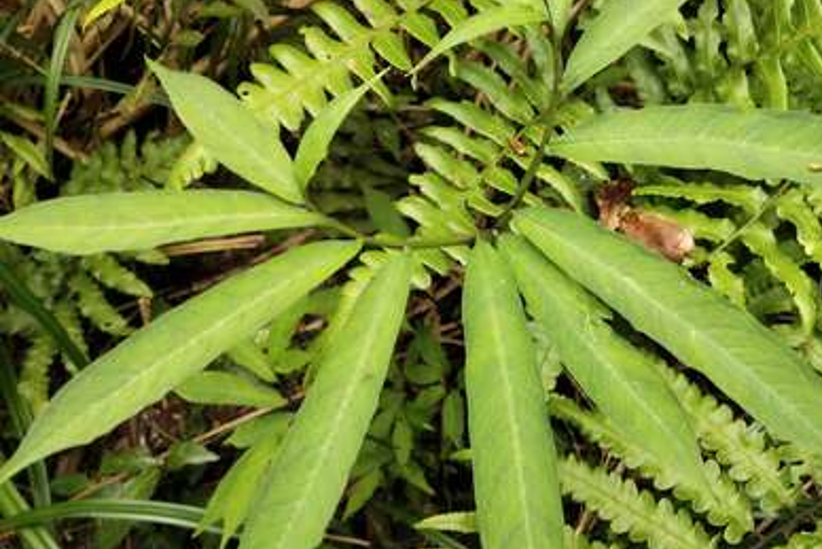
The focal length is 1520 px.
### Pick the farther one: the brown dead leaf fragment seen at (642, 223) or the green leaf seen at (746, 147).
The brown dead leaf fragment.

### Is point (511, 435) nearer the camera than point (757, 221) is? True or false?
True.

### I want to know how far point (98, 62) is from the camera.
784 mm.

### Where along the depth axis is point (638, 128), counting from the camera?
473 mm.

